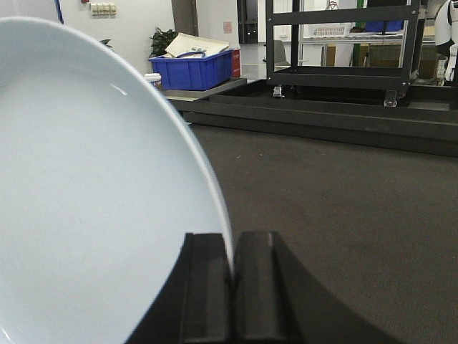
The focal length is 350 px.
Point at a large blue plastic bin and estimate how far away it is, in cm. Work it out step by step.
Location: (189, 74)
Endpoints: (191, 58), (193, 89)
Size in the image = √((193 − 191)² + (89 − 58)²) = 31 px
Real size ≈ 16.1 cm
Distance from the camera = focal length × real size / size in the image = 350 × 16.1 / 31 = 181.8 cm
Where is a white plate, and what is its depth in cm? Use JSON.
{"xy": [107, 178], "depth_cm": 16.4}
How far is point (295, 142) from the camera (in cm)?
102.6
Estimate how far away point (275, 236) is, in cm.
11.1
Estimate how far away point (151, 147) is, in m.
0.15
